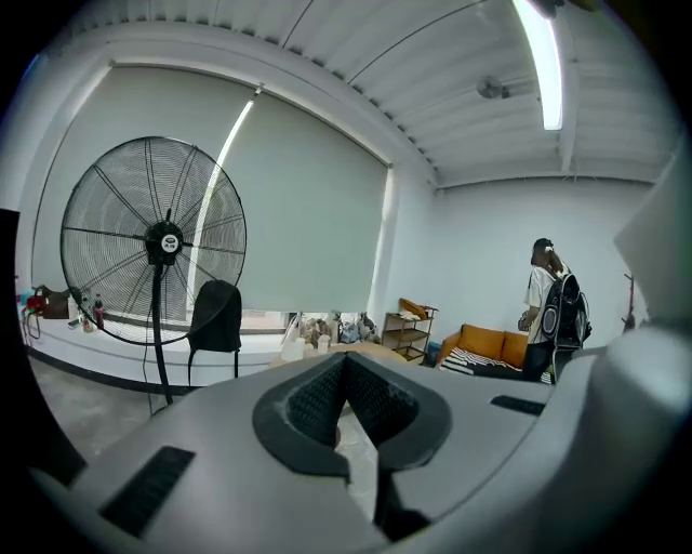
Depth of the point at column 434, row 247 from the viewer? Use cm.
Its depth is about 234.3 centimetres.
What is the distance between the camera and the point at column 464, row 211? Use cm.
Depth: 206.8 centimetres.
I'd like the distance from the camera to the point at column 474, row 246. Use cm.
Around 193.1 centimetres.
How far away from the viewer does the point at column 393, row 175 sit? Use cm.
It's roughly 189.2 centimetres from the lens.
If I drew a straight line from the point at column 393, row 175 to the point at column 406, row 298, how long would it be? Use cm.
It's about 159.6 centimetres.
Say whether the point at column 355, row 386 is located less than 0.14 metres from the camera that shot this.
yes
